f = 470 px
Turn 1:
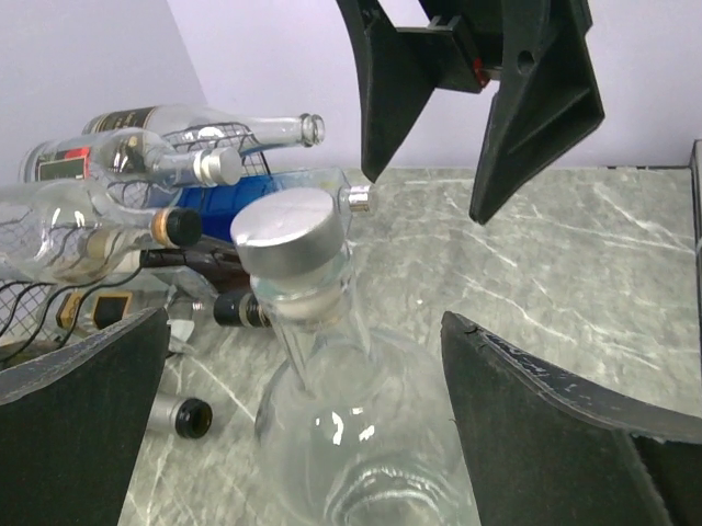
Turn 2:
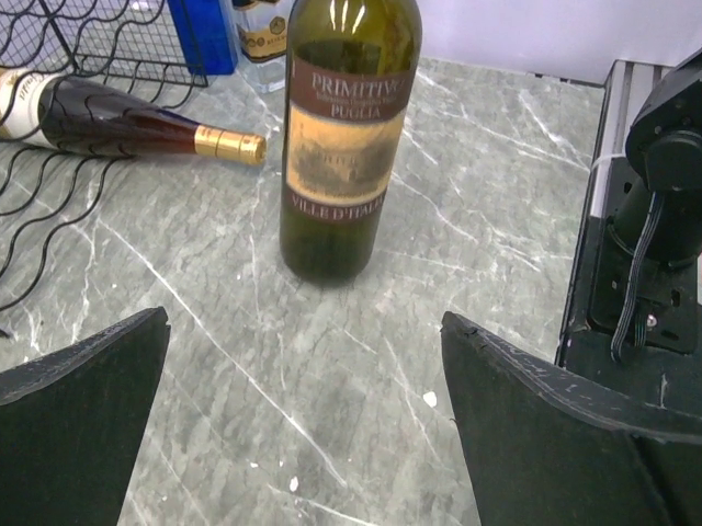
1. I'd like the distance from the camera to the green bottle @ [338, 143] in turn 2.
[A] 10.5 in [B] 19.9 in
A
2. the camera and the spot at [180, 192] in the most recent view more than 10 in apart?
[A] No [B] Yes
B
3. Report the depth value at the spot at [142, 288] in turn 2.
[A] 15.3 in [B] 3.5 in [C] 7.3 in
A
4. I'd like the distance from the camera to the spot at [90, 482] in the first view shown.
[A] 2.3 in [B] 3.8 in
B
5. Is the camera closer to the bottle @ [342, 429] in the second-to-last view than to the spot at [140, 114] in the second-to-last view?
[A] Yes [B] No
A
